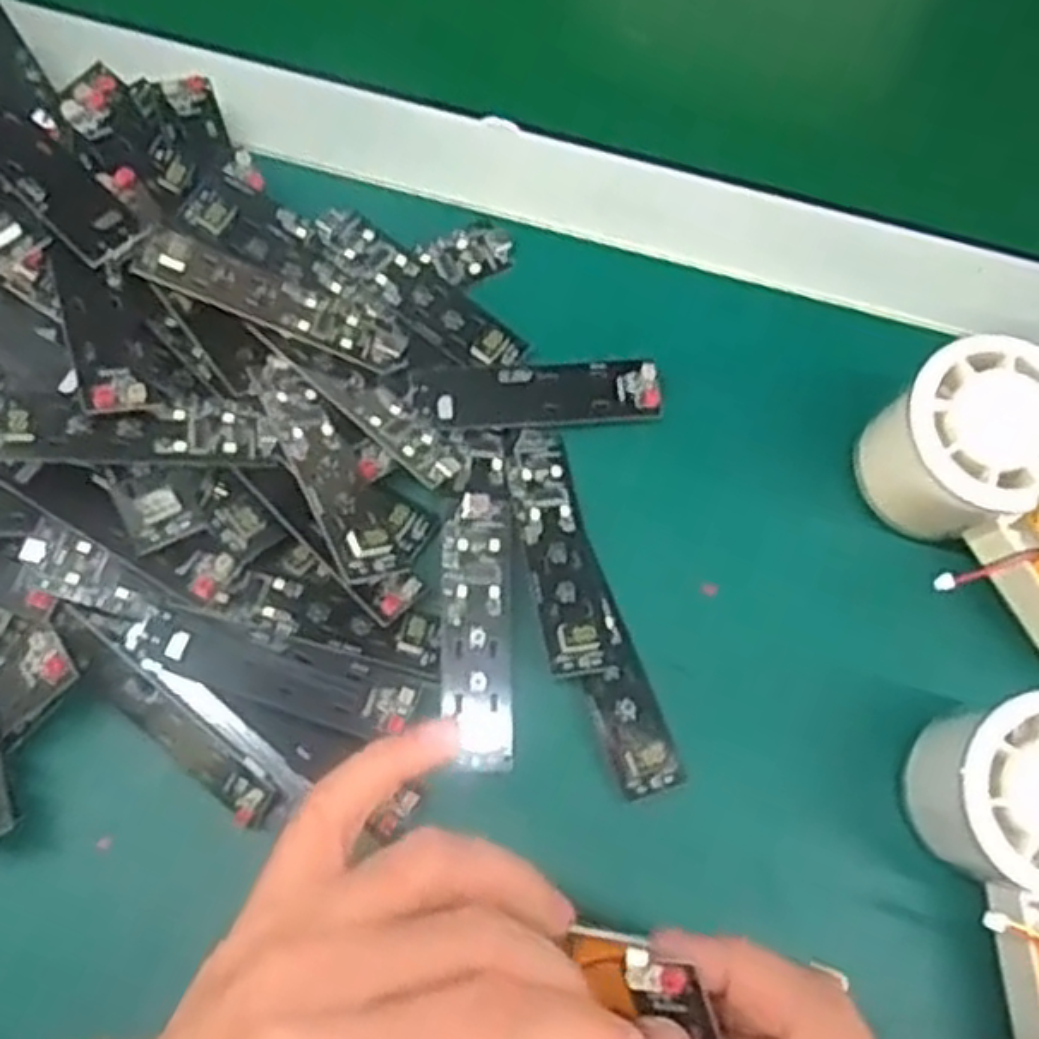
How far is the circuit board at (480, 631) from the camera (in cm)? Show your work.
Endpoints: (473, 493), (479, 772)
Actual size ≈ 9.4 cm
Size in the image = √((479 - 473)² + (772 - 493)²) = 279 px
Focal length ≈ 1100 px
Distance from the camera = focal length × actual size / size in the image = 1100 × 9.4 / 279 = 37.1 cm
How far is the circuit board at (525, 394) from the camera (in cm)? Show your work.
Endpoints: (407, 401), (663, 391)
Actual size ≈ 9.4 cm
Size in the image = √((663 - 407)² + (401 - 391)²) = 256 px
Distance from the camera = focal length × actual size / size in the image = 1100 × 9.4 / 256 = 40.4 cm
